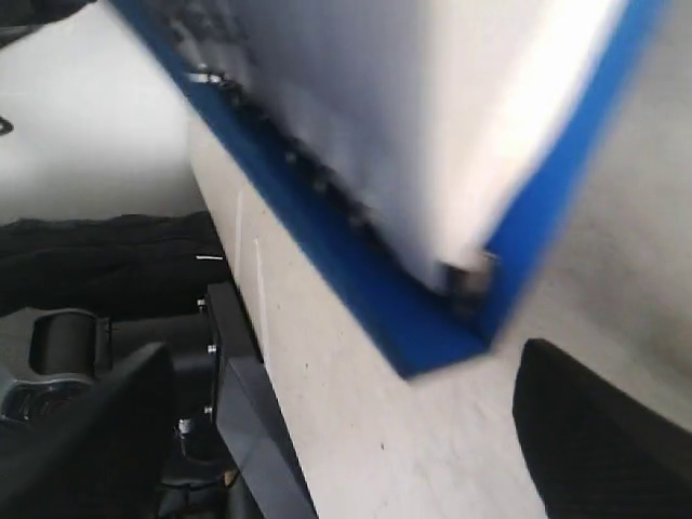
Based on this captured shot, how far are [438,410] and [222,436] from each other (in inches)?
14.58

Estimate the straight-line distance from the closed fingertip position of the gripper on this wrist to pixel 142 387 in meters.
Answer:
0.042

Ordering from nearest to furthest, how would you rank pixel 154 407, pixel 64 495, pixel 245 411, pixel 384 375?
pixel 64 495 < pixel 154 407 < pixel 384 375 < pixel 245 411

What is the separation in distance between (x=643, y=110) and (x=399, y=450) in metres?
0.166

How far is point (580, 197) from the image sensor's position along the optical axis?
0.129 metres

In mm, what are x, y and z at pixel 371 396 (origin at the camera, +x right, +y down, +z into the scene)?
(13, 74, 249)

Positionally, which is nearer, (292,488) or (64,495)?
(64,495)

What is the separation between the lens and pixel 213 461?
1.891ft

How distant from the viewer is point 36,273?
0.553m

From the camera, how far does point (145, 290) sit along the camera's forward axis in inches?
22.31

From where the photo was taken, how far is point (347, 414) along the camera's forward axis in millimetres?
279

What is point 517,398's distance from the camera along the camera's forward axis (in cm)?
11.7

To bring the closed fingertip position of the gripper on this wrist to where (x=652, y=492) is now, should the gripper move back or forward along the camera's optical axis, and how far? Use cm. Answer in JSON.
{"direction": "back", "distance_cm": 5.0}

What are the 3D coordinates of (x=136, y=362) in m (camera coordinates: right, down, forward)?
(-0.040, 0.024, 0.104)

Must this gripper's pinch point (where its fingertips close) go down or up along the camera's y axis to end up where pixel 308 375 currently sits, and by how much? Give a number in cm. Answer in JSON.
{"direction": "down", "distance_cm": 5.7}

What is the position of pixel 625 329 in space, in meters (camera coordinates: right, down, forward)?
(0.062, 0.020, 0.119)

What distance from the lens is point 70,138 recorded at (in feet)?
2.670

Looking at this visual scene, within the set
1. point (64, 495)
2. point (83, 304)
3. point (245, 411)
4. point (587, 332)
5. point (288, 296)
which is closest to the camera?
point (64, 495)

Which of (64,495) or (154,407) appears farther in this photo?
(154,407)

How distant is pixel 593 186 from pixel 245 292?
1.443 ft

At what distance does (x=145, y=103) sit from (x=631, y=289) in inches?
33.12

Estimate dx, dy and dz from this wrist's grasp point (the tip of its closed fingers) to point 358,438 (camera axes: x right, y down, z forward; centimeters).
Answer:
(0.8, 6.8, 14.6)

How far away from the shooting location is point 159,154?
88.5cm

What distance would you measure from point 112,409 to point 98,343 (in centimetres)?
43.2

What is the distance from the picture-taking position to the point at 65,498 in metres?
0.077

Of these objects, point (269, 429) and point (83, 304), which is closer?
point (269, 429)

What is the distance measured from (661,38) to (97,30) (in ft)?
2.645
